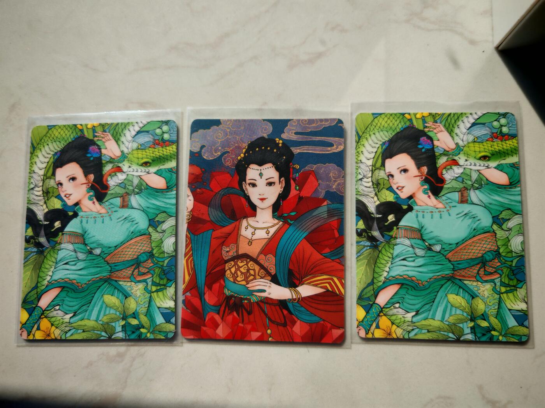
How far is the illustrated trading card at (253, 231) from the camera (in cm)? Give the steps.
Opposite edges: (263, 119), (263, 341)
True size ≈ 8.8 cm
Size in pixels = 341 - 119 = 222 px
Focal length ≈ 430 px
Distance from the camera = focal length * true size / size in pixels = 430 * 8.8 / 222 = 17.0 cm
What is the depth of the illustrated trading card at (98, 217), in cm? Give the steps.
Opposite edges: (98, 122), (98, 340)
True size ≈ 8.9 cm
Size in pixels = 340 - 122 = 218 px
Distance from the camera = focal length * true size / size in pixels = 430 * 8.9 / 218 = 17.6 cm
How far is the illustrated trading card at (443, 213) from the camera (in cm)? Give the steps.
Opposite edges: (441, 113), (441, 339)
True size ≈ 8.8 cm
Size in pixels = 339 - 113 = 226 px
Distance from the camera = focal length * true size / size in pixels = 430 * 8.8 / 226 = 16.7 cm
